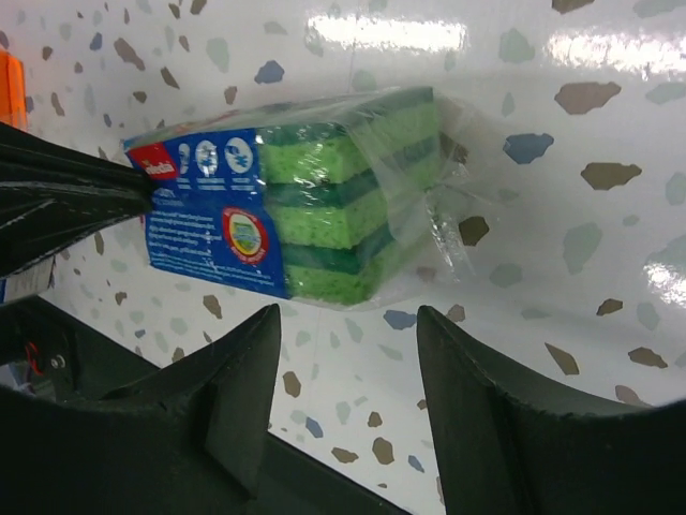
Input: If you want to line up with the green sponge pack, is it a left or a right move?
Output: Left.
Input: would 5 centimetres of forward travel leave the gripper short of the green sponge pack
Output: No.
